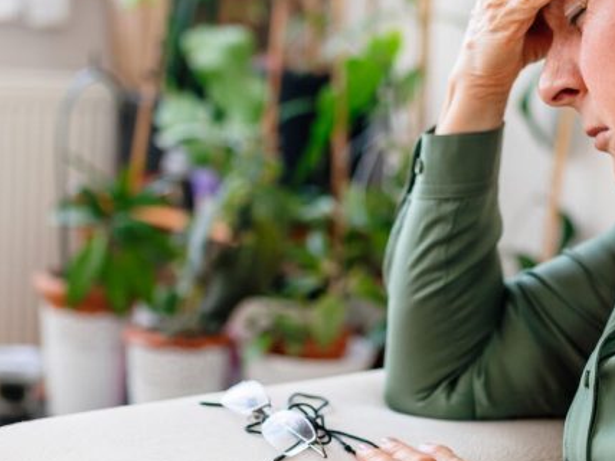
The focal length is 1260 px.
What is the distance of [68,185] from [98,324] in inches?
23.5

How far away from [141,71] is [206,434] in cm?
204

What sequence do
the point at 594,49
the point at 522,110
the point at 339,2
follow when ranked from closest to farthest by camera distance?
the point at 594,49 → the point at 522,110 → the point at 339,2

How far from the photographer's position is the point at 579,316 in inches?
45.8

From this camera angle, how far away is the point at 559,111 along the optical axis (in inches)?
85.3

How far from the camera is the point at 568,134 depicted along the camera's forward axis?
2.10 meters

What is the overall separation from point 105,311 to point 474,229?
1.41m

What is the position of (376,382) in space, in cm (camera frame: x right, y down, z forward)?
(7, 15, 126)

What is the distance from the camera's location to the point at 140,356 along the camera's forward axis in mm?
2292

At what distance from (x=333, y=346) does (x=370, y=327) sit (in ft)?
0.90

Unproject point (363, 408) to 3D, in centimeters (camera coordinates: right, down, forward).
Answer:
(5, 17, 118)

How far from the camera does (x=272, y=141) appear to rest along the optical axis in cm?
264

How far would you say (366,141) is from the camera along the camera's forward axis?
2.84m

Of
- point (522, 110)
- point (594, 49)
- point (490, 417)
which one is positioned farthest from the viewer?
point (522, 110)

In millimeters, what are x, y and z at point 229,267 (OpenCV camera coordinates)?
(-140, 67, 2323)

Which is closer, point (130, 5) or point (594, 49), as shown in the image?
point (594, 49)

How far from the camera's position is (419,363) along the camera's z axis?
116 cm

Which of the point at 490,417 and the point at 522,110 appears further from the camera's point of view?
the point at 522,110

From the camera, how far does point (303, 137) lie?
105 inches

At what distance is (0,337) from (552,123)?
4.49ft

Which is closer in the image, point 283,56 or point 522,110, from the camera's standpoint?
point 522,110

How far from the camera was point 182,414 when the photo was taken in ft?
3.64

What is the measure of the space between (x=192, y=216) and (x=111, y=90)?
18.2 inches
